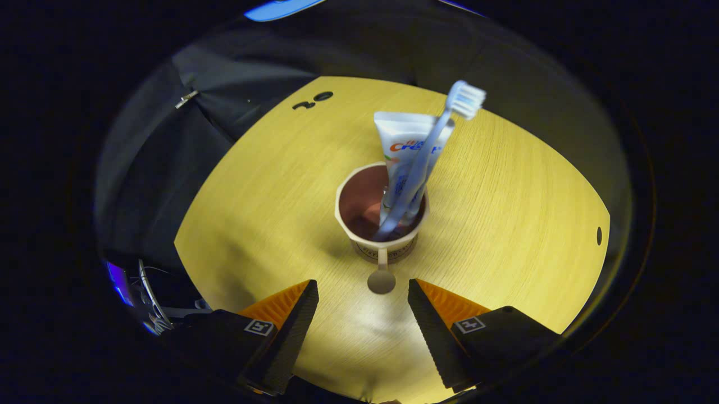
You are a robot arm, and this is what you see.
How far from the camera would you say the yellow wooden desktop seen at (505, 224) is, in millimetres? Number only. 212
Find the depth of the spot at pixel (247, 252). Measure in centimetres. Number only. 28.4
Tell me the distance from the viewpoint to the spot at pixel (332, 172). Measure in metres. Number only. 0.298
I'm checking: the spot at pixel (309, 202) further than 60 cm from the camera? No
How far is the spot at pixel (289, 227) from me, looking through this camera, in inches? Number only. 11.1
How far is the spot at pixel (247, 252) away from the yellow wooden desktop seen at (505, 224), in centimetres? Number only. 44.7
